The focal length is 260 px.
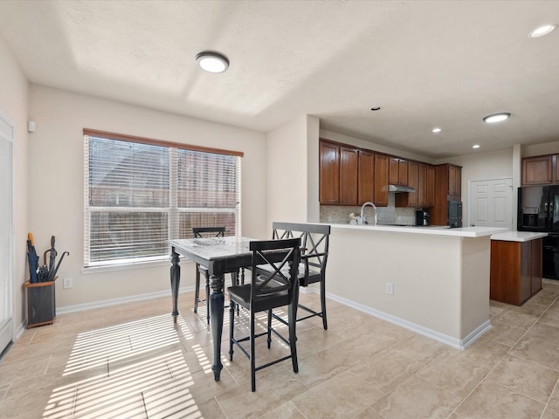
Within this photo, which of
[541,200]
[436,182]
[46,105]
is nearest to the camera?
[46,105]

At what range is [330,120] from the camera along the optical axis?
411 cm

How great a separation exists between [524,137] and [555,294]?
2.78 metres

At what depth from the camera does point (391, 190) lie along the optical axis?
17.4 feet

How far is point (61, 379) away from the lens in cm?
190

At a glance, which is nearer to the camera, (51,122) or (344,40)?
(344,40)

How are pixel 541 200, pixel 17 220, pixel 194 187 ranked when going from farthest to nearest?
pixel 541 200, pixel 194 187, pixel 17 220

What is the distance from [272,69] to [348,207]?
130 inches

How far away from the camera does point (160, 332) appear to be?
2635mm

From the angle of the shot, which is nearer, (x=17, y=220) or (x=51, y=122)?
(x=17, y=220)

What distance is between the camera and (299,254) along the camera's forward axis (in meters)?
1.98

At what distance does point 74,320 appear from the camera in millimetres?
2881

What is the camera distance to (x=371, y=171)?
5.00m

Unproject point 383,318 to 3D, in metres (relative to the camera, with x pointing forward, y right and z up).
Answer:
(2.93, 1.16, -1.21)

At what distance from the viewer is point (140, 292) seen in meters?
3.53

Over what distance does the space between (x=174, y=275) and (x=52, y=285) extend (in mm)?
1257

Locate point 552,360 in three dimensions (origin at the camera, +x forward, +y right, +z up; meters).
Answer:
(2.14, 2.22, -1.23)

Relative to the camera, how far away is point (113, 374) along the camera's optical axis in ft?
6.48

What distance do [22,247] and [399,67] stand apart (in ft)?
13.6

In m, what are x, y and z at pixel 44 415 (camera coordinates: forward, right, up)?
(1.58, -1.41, -1.23)

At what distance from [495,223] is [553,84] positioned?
13.3 feet

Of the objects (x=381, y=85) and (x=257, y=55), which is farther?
(x=381, y=85)

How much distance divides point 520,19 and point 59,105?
4430 mm
